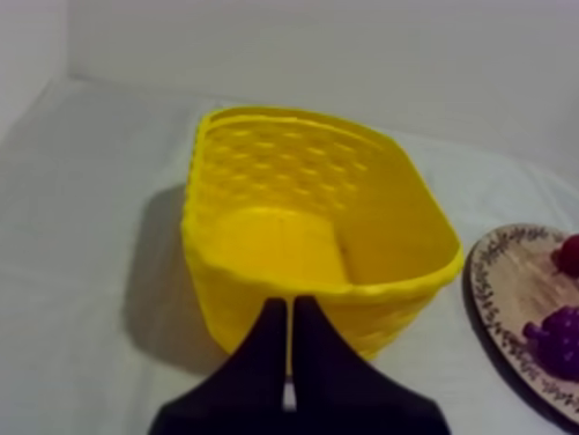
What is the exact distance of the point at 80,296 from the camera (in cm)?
33.6

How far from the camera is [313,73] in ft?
2.16

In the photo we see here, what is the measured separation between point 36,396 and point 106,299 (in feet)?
0.35

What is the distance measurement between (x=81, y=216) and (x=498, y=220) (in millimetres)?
513

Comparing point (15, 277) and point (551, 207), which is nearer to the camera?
point (15, 277)

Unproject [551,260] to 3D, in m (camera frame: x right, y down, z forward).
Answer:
(0.339, 0.055, 0.503)

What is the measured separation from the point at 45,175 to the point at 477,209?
54.6 cm

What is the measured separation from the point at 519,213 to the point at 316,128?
35.3 centimetres

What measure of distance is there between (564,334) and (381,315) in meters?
0.21

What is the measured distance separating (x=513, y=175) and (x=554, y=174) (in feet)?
0.42

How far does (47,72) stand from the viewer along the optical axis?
588mm

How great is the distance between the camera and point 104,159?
19.54 inches

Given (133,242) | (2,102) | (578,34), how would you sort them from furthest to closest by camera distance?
(578,34) → (2,102) → (133,242)

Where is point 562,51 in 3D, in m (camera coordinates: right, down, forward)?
(0.460, -0.279, 0.611)

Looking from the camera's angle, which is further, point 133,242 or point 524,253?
point 524,253

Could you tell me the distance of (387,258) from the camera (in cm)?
38.8

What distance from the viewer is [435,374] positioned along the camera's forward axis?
34.4 centimetres

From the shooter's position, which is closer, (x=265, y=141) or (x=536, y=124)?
(x=265, y=141)

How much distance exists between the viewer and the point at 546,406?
1.073ft

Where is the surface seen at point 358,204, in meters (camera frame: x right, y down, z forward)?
(0.070, -0.014, 0.452)

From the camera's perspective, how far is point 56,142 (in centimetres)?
50.5

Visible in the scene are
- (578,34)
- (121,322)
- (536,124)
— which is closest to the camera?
(121,322)

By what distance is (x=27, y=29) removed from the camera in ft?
1.61
